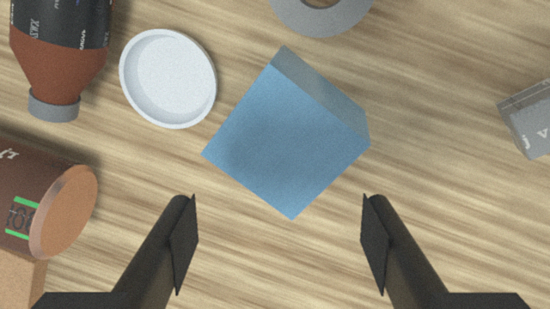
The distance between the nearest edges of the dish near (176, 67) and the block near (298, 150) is 0.5 inches.
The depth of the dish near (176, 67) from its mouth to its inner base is 0.5 inches.
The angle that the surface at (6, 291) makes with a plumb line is 90 degrees.
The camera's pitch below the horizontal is 62 degrees.
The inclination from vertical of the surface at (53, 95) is 52 degrees.
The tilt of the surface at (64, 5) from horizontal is 31 degrees.
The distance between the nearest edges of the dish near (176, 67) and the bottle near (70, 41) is 0.3 inches.
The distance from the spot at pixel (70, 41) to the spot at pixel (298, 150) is 5.6 inches.
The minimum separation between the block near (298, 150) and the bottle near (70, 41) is 3.3 inches.
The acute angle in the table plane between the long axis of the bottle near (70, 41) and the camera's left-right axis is 67 degrees.
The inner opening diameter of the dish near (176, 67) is 2.4 inches.
